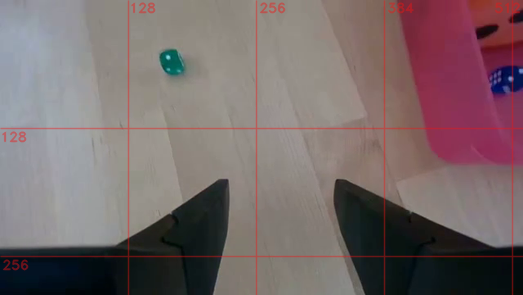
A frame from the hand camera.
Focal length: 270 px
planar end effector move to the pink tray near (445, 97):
right by 0.100 m, up by 0.028 m
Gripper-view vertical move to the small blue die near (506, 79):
up
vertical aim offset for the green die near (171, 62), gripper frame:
up by 0.046 m
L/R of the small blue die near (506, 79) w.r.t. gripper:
right
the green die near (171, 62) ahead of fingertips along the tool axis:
0.105 m
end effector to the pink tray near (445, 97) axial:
0.061 m
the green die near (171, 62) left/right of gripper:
left
